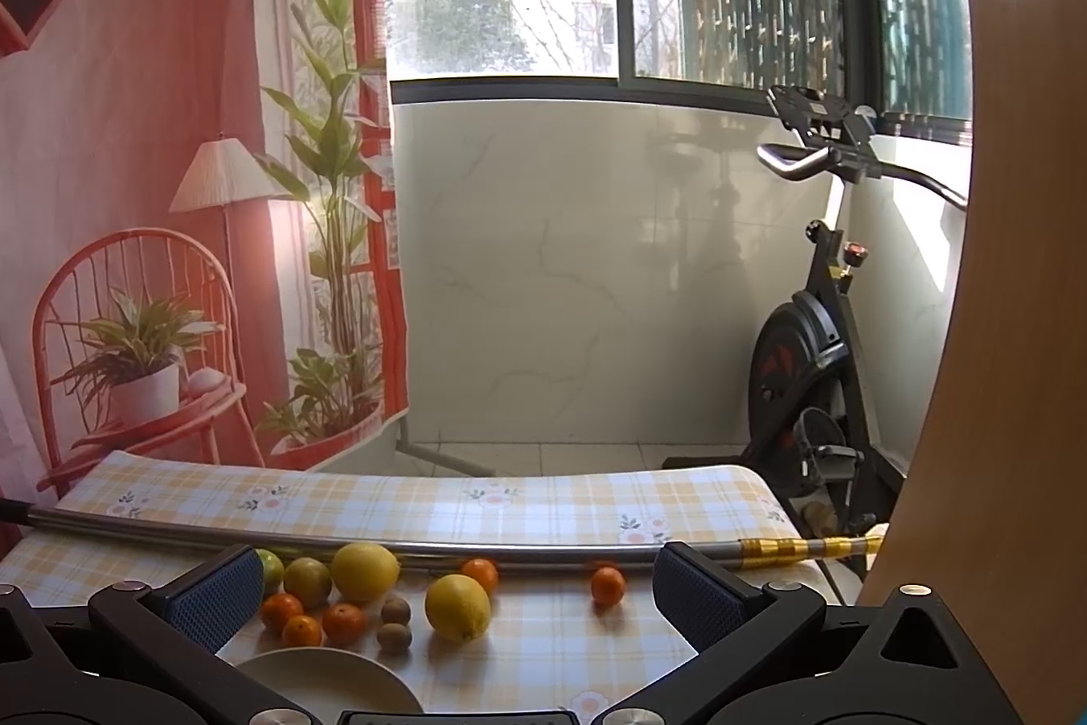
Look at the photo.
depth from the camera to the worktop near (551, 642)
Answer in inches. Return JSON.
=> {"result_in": 19.6}
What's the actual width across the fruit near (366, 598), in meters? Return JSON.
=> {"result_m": 0.062}
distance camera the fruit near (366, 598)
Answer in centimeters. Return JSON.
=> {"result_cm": 53.7}
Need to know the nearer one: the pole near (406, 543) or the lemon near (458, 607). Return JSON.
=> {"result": "lemon"}
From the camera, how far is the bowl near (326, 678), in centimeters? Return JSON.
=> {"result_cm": 45.1}
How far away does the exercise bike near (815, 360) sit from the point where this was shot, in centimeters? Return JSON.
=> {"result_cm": 109.8}
